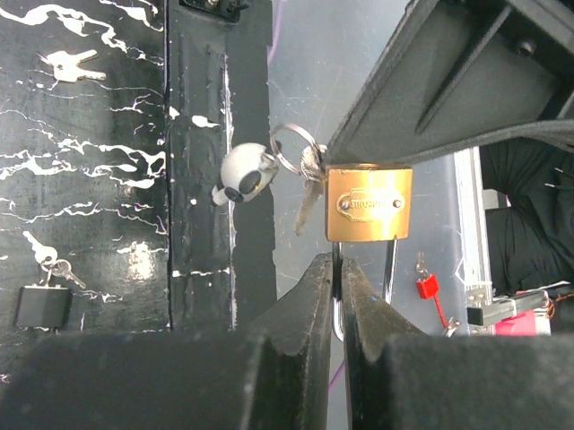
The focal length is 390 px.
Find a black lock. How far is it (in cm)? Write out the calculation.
Location: (43, 304)
Edges: (42, 327), (43, 286)
Apparent span = sqrt((43 - 42)**2 + (327 - 286)**2) = 41 px
Physical span ~ 3.3 cm
Distance from the camera = focal length * physical span / apparent span = 390 * 3.3 / 41 = 31.4 cm
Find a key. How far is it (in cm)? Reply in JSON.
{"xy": [62, 266], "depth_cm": 33.3}
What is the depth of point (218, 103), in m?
0.442
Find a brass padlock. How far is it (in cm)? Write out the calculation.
Location: (369, 188)
Edges: (326, 202), (410, 202)
Apparent span = 410 - 326 = 84 px
Physical span ~ 3.0 cm
Distance from the camera = focal length * physical span / apparent span = 390 * 3.0 / 84 = 13.9 cm
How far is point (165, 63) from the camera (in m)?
0.408
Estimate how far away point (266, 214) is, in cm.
46.4
